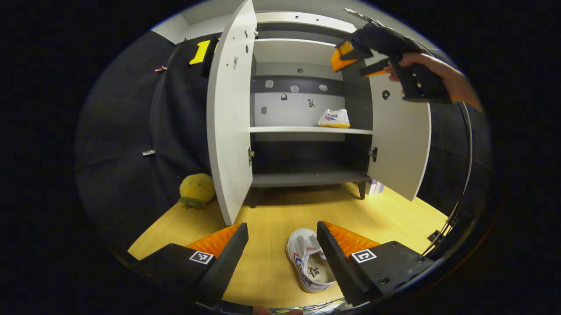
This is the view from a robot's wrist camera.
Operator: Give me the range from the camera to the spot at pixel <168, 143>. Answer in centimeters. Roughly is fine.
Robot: 71 cm
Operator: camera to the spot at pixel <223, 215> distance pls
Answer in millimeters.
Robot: 242 mm
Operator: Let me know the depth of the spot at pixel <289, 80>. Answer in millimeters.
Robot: 627 mm
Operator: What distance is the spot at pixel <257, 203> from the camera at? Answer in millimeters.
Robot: 537 mm
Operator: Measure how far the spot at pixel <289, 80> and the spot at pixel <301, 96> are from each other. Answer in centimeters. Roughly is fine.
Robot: 12 cm
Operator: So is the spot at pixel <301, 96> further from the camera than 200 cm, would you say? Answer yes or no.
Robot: no
